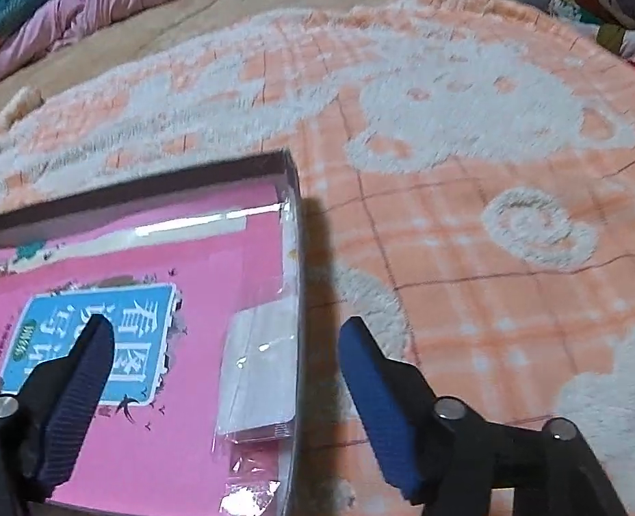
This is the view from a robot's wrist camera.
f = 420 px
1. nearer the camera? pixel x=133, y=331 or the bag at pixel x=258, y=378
bag at pixel x=258, y=378
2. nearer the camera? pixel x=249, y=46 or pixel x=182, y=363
pixel x=182, y=363
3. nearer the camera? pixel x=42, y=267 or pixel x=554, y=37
pixel x=42, y=267
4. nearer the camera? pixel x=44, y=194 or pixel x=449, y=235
pixel x=449, y=235
